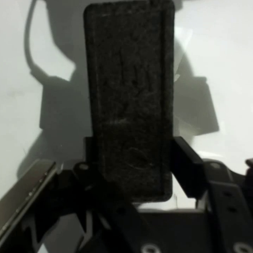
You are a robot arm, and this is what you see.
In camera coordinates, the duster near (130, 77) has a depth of 6 in.
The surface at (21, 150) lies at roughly 8 in from the camera.
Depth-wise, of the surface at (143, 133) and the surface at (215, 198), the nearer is the surface at (215, 198).
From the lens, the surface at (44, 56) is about 10 in away.
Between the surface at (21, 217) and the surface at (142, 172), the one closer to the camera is the surface at (21, 217).
